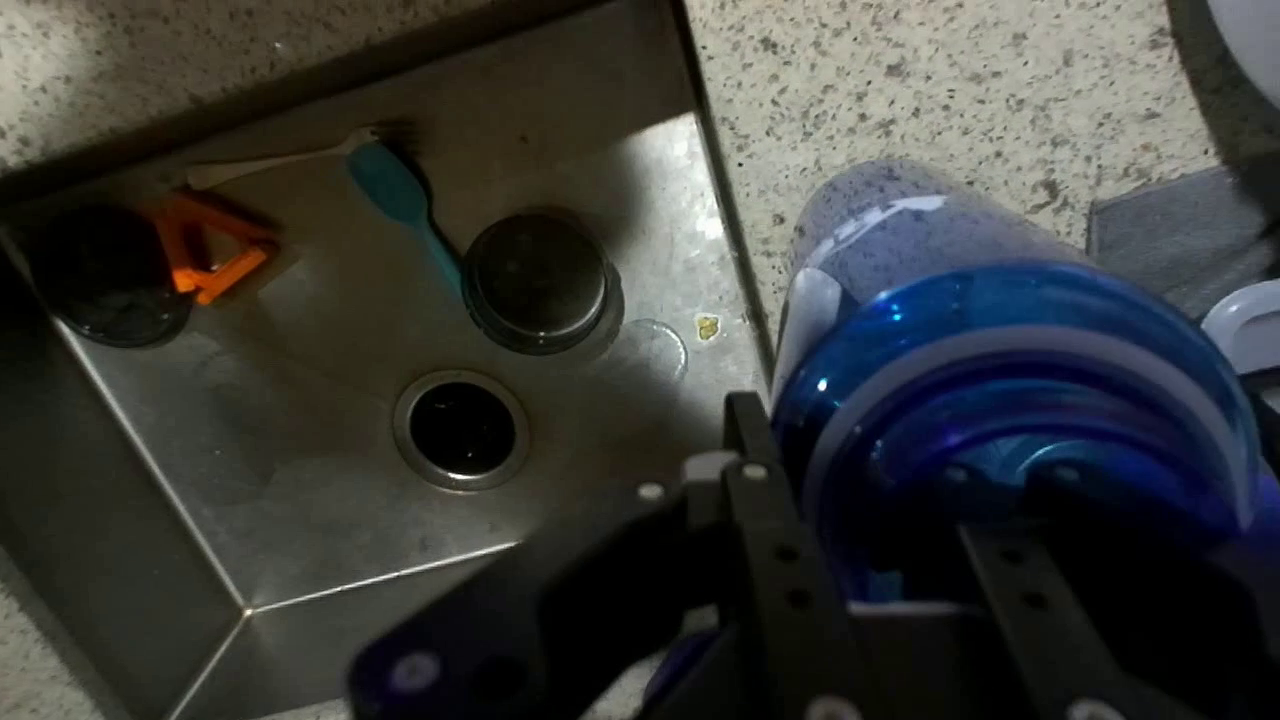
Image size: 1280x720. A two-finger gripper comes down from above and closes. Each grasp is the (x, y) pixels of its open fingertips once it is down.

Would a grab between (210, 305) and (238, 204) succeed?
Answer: Yes

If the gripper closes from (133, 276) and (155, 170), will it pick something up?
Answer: No

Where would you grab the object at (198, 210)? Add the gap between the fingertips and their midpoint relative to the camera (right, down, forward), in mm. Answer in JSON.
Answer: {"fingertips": [[169, 185], [239, 295]], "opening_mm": 90, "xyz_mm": [-330, -89, 551]}

